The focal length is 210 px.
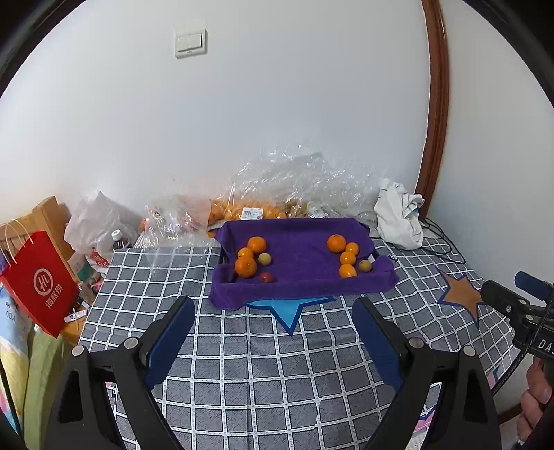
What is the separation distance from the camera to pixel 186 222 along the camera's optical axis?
0.476m

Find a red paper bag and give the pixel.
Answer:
[37, 283]

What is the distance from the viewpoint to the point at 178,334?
0.087m

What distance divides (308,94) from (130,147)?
1.812 feet

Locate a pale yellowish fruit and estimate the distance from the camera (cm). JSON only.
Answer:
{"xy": [264, 259], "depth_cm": 42.2}

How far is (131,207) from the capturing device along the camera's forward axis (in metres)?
0.608

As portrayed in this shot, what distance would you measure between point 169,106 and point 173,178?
0.727ft

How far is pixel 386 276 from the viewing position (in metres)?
0.364

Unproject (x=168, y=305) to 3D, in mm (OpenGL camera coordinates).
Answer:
(-187, -115, -332)

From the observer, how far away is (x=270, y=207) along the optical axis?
578 mm

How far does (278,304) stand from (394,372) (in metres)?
0.304

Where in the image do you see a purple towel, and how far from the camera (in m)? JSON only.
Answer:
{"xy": [297, 290], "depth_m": 0.355}

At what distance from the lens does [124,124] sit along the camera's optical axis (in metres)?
0.451

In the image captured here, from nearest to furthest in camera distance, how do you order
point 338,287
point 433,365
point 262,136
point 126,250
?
point 433,365, point 338,287, point 126,250, point 262,136

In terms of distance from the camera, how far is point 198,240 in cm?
47.8

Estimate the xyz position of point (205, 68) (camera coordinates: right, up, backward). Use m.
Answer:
(-0.184, 0.462, -0.410)

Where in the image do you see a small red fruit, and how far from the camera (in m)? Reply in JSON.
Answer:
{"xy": [265, 278], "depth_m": 0.378}

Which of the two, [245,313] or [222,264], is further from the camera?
[222,264]

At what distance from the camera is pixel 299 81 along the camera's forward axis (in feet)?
1.518

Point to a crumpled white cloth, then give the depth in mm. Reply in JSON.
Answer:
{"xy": [398, 215], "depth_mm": 474}

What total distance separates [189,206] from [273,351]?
0.396m

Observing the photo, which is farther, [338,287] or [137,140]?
[137,140]
